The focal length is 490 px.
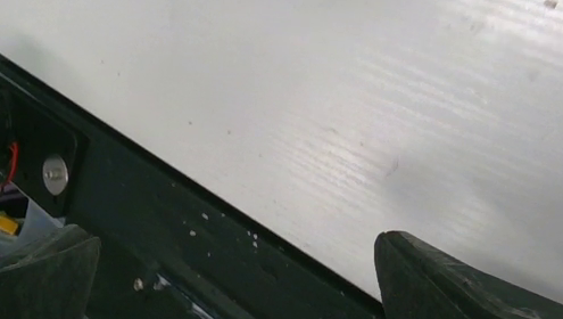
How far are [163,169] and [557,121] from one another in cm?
21.0

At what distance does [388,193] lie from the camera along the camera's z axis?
231mm

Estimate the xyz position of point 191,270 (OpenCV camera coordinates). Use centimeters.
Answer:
(-5.5, 6.8, 29.4)

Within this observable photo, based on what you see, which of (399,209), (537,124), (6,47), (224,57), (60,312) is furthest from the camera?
(6,47)

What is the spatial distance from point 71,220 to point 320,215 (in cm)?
20.4

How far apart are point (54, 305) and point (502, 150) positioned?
176 millimetres

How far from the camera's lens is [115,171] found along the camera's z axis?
32.5 cm

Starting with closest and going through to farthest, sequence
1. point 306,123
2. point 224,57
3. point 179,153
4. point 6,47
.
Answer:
point 306,123, point 224,57, point 179,153, point 6,47

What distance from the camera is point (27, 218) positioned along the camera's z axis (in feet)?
1.247

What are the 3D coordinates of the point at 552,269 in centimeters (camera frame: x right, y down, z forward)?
(10.6, 4.3, 19.9)

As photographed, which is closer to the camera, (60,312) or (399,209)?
(60,312)

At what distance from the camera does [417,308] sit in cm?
11.6

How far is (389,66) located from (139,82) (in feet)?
0.533

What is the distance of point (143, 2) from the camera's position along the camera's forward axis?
0.305 meters

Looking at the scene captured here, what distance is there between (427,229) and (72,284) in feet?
0.507

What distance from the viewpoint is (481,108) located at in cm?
21.0

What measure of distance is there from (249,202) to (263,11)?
0.102 meters

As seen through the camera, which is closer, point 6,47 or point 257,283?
point 257,283

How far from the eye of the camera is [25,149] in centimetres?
36.5

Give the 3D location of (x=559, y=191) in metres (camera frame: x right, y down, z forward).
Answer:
(0.107, 0.013, 0.197)

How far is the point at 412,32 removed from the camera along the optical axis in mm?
223

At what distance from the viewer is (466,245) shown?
8.44 inches

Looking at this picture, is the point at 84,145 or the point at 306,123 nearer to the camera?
the point at 306,123
